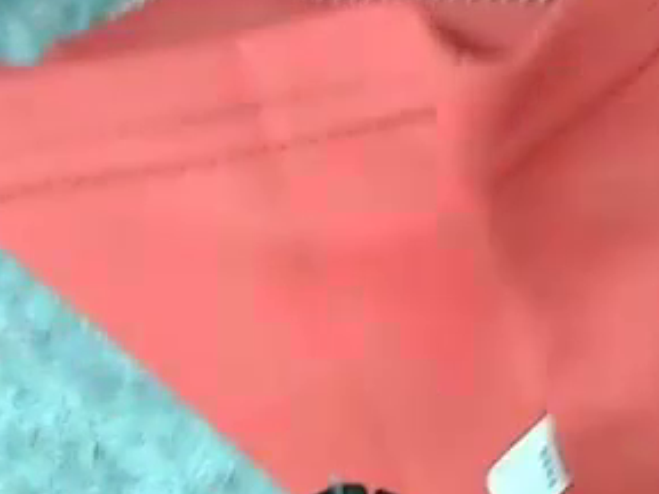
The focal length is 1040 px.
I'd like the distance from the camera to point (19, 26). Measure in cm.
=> About 17.9 centimeters.
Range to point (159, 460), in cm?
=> 20.9 centimeters, roughly.
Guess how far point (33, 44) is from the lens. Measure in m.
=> Depth: 0.180 meters.
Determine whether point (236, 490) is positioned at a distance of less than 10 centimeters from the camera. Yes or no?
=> No.
